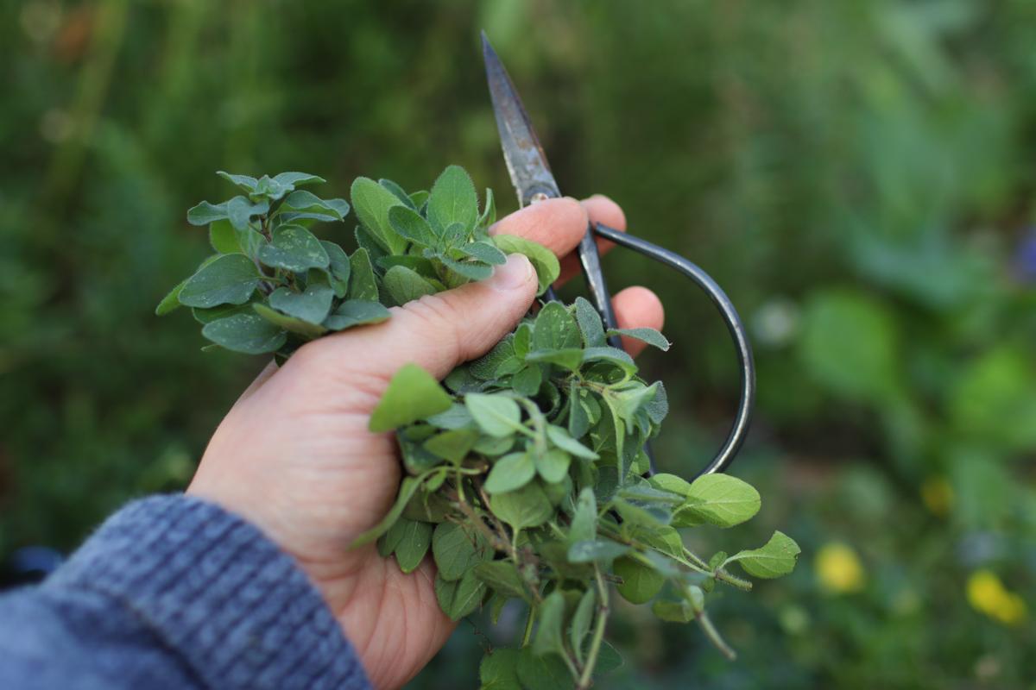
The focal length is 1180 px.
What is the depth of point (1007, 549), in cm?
63.0
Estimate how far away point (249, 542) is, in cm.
33.9
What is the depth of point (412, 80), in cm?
78.0
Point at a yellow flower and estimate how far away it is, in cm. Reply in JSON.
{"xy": [994, 598], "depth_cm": 57.9}
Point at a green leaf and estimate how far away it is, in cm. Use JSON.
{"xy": [718, 502], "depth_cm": 36.0}
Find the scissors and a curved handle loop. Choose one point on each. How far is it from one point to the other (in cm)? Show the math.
Scissors: at (544, 187), depth ≈ 42.3 cm
Curved handle loop: at (730, 327), depth ≈ 39.8 cm
Offset in the image plane ≈ 8.0 cm
Depth offset = 42.3 - 39.8 = 2.5 cm
Distance = √(offset in the image plane² + depth offset²) = √(8.0² + 2.5²) = 8.4 cm
